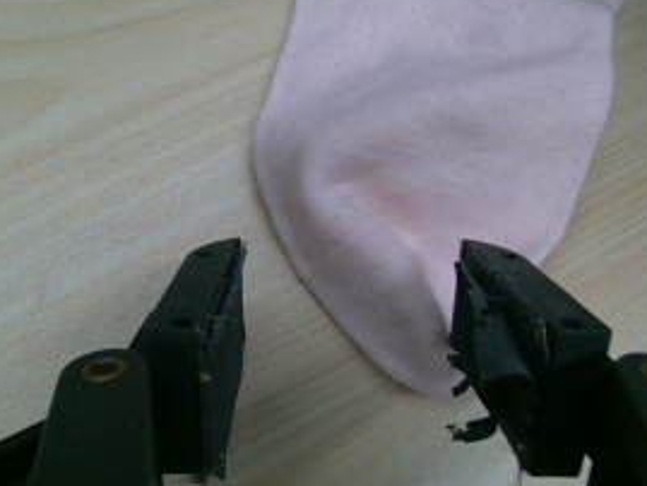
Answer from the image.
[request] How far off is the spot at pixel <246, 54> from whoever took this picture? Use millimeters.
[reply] 143 mm
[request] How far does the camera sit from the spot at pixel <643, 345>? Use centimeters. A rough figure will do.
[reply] 13 cm
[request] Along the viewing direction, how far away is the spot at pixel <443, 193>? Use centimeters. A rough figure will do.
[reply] 13 cm
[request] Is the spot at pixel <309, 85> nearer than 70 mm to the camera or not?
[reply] no
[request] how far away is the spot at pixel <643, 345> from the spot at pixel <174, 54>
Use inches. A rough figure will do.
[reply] 6 in
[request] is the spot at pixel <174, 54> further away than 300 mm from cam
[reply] no
